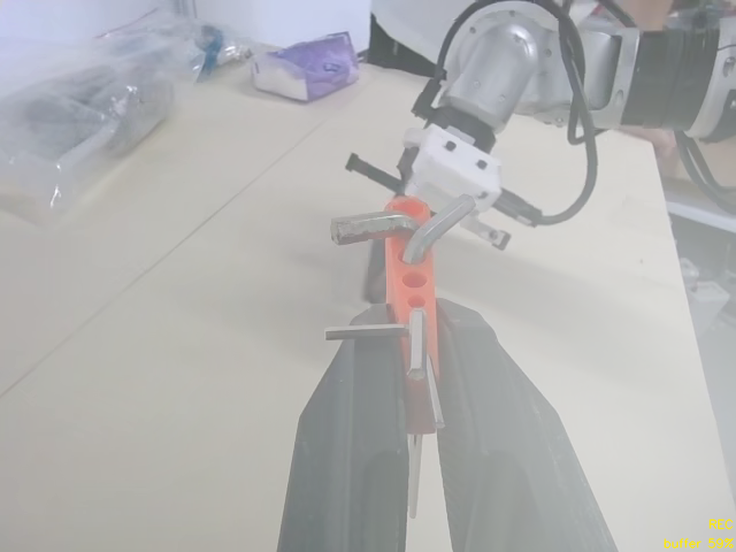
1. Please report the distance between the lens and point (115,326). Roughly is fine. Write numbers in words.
Twenty-nine centimetres
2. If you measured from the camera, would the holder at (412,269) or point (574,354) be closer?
The holder at (412,269)
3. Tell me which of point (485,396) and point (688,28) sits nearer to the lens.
Point (485,396)
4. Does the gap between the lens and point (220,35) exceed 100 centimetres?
No
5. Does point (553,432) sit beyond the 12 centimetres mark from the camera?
No
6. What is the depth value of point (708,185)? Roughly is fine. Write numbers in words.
Twenty-nine centimetres
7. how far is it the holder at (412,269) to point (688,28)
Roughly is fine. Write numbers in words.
Twenty-seven centimetres
